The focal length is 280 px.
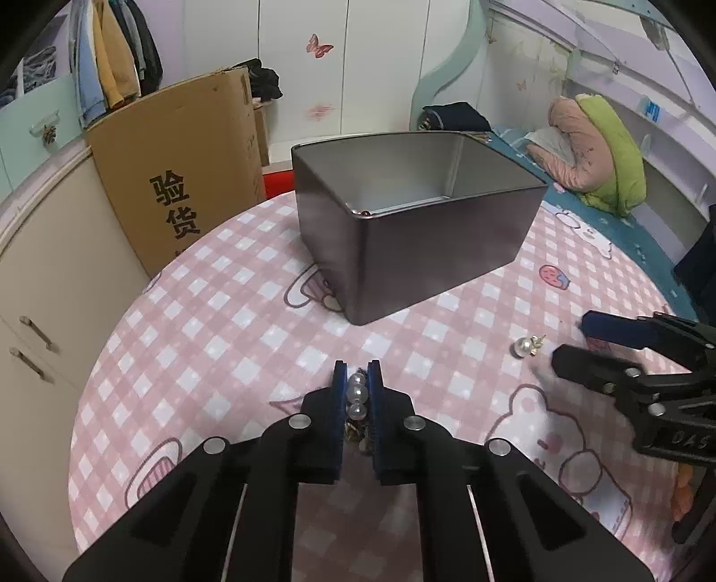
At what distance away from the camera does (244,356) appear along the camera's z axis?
0.14m

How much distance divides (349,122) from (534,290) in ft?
4.62

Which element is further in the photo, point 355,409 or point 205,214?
point 205,214

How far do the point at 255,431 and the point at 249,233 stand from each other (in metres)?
0.15

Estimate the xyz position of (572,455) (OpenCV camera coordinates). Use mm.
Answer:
(114, 83, 98)

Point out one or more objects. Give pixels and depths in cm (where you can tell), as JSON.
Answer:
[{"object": "dark metal tin", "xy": [430, 251], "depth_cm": 12.8}, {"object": "cardboard box", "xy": [179, 179], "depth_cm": 57.1}, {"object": "earring", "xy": [528, 346], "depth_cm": 14.1}, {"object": "cabinet", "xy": [40, 287]}]

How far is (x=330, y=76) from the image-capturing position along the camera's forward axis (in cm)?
100.2

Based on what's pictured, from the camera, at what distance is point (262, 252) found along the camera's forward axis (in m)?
0.18

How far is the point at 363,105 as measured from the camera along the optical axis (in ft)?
3.82

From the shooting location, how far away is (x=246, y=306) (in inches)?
6.11

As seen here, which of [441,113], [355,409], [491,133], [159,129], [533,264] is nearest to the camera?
[355,409]

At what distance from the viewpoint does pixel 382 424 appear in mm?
82

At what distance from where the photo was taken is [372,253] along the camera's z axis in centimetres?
11.1

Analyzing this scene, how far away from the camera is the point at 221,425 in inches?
4.34

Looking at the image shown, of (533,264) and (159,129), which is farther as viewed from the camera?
(159,129)

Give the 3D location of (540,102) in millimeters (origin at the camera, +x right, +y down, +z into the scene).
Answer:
(1210, -1327, 1193)

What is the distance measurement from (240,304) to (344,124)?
140.8cm

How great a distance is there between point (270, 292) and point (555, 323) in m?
0.19
